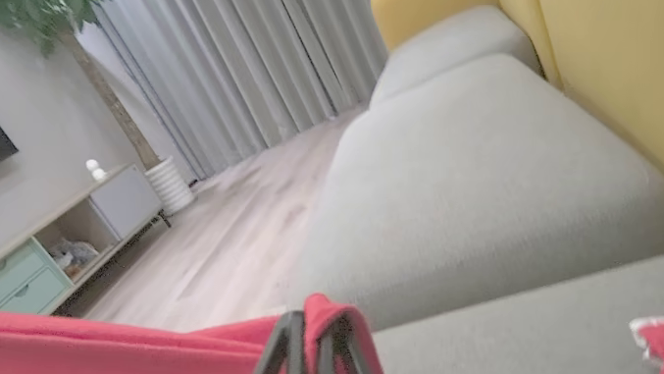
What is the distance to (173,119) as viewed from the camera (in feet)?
13.446

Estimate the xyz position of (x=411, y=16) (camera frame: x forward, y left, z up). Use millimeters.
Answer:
(2729, -403, 858)

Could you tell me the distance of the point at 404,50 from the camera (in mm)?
2443

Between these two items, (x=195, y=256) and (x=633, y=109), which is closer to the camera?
(x=633, y=109)

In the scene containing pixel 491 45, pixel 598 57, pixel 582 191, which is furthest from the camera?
pixel 491 45

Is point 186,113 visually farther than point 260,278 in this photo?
Yes

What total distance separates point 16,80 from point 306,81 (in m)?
1.898

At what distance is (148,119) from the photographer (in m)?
3.998

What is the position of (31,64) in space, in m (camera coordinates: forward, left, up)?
(3.128, 1.885, 0.765)

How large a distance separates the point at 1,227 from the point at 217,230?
3.723 feet

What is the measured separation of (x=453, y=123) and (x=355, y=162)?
227 mm

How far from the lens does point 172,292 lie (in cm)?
206.8

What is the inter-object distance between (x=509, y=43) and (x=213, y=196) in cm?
225.6

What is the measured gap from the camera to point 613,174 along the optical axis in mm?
633

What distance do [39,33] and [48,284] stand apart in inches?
67.47

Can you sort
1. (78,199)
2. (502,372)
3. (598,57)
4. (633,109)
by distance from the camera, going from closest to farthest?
(502,372) → (633,109) → (598,57) → (78,199)

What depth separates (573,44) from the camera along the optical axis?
1.113 meters

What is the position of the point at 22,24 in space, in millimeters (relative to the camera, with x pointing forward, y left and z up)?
(3074, 1893, 987)

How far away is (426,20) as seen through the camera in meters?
2.709

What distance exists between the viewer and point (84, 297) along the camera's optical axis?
2.667 meters

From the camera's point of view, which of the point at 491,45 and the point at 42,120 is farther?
the point at 42,120

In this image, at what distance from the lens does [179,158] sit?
4.197 meters

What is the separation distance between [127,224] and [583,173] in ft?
8.889
